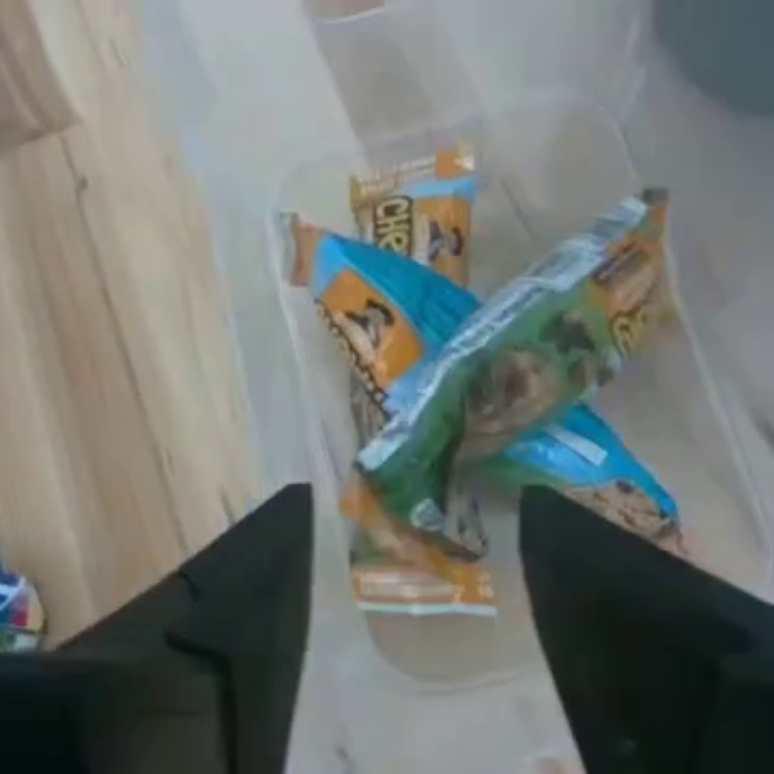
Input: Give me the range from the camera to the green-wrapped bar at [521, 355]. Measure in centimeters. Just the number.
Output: 16.7
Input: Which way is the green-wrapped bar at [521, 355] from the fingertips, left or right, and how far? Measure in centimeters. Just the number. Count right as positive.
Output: 3.1
